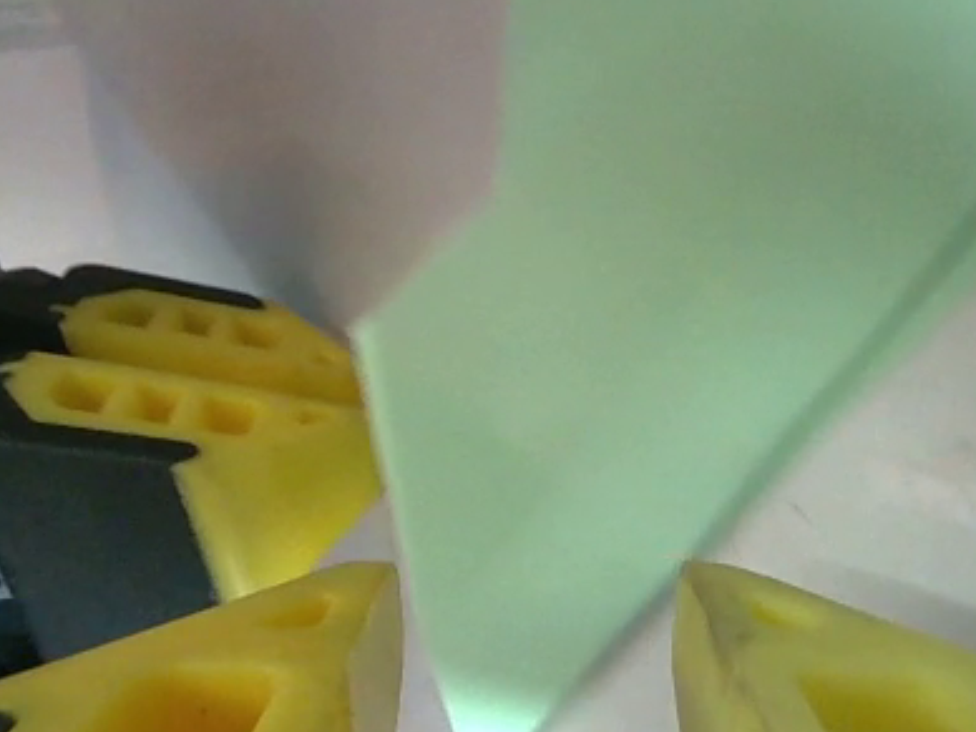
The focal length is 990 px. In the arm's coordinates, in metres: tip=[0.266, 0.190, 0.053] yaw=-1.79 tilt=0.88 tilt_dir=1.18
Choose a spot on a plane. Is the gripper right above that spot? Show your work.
Plane: at (733, 282)
Where the gripper would land: (808, 463)
Offset right in the picture ≈ -0.013 m
Offset up in the picture ≈ 0.020 m
Picture right, in the arm's axes = (cos(yaw), sin(yaw)) = (cos(-1.79), sin(-1.79)) = (-0.217, -0.976)
Picture up, in the arm's axes = (-sin(yaw), cos(yaw)) = (0.976, -0.217)
Move = offset right * picture right + offset up * picture up = -0.013 * (-0.217, -0.976) + 0.020 * (0.976, -0.217) = (0.022, 0.008) m
Target = tip + move = (0.266, 0.190) + (0.022, 0.008) = (0.288, 0.198) m
Length of the move = sqrt(0.022^2 + 0.008^2) = 0.023 m
Lined up (within 0.02 m)? 0.023 >= 0.02, so no
